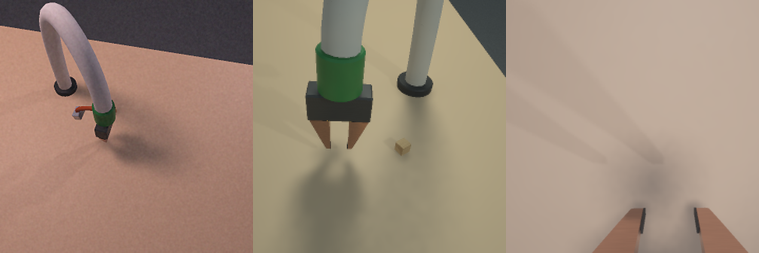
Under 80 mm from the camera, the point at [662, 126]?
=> nope
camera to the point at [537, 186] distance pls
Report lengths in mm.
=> 165
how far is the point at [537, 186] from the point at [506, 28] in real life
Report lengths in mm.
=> 102
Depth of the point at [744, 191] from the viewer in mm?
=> 137
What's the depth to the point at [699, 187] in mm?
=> 142
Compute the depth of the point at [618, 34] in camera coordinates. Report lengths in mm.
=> 124
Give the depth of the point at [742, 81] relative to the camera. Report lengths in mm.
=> 117
